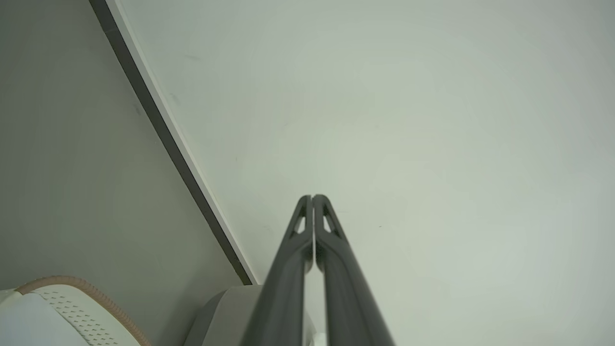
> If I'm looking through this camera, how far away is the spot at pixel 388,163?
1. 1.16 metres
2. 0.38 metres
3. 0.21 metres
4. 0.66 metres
4.
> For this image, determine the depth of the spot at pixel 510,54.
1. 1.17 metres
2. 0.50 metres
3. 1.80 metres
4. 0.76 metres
2.
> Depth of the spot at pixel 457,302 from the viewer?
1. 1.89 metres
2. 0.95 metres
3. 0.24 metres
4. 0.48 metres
2.
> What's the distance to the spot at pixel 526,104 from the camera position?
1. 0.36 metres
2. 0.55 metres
2.
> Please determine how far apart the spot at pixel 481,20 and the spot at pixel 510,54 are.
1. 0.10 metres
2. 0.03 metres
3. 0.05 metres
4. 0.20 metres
1.
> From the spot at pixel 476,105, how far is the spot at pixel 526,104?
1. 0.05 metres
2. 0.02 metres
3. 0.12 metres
3.
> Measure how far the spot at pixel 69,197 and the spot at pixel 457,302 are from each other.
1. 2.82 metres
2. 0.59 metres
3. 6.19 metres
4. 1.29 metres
4.
